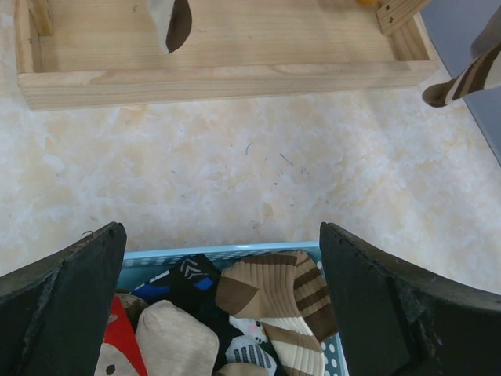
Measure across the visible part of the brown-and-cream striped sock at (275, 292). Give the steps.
Physical span ≈ 12.0 cm
Edge pixels: (242, 260), (323, 339)
Span in pixels = √((323 - 242)² + (339 - 260)²) = 113 px
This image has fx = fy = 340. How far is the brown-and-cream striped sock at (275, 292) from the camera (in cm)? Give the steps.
Depth = focal length × physical span / span in pixels = 340 × 12.0 / 113 = 36.1 cm
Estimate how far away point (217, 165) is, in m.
0.428
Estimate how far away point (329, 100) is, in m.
0.502
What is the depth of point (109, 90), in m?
0.380
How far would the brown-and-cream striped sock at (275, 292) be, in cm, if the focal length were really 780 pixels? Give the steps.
Depth = focal length × physical span / span in pixels = 780 × 12.0 / 113 = 82.8 cm
